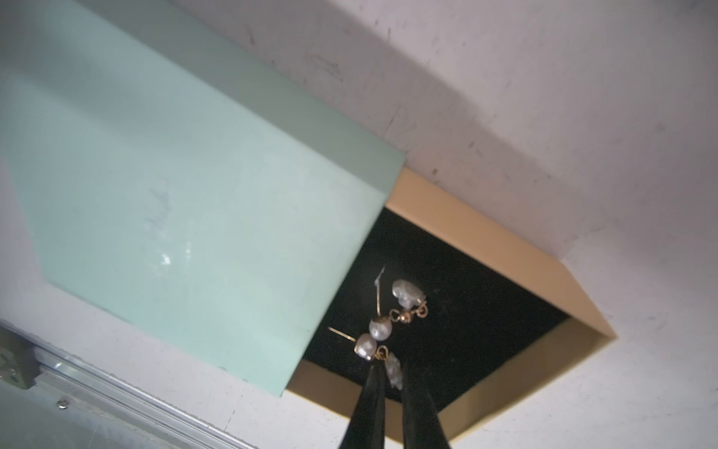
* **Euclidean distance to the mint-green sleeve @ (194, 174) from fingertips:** 8.6 centimetres
